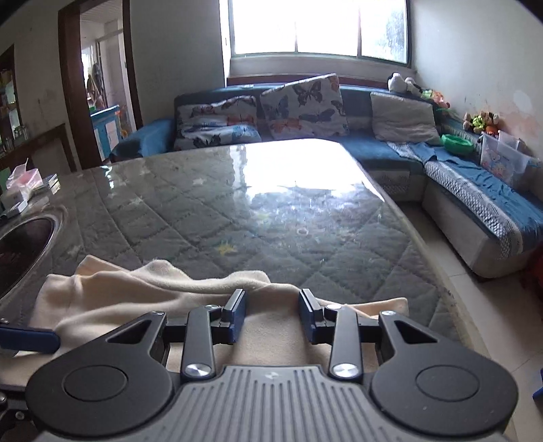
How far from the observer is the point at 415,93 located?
1.69 meters

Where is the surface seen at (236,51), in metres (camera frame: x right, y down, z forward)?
(-0.374, -1.952, 2.150)

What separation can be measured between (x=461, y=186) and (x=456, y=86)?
1.41 meters

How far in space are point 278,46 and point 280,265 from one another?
110.18 inches

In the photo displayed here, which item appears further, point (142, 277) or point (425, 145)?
point (425, 145)

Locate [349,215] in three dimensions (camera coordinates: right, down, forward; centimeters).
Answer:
(8.8, -2.2, 27.3)

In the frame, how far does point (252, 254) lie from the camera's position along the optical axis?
8.96 inches

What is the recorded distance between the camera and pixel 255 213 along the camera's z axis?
0.928 ft

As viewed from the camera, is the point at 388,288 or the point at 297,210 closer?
the point at 388,288

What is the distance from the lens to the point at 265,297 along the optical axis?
149 mm

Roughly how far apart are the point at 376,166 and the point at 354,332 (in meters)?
1.48

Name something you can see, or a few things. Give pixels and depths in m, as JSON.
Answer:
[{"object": "sofa", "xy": [380, 146], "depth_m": 1.517}]

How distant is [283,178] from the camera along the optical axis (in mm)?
354

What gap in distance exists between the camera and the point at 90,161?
2.08m

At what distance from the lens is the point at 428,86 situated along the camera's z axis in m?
1.97

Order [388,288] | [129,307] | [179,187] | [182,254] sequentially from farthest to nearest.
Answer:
[179,187], [182,254], [388,288], [129,307]

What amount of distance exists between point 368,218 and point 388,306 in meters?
0.14

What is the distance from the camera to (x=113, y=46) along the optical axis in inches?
105.36
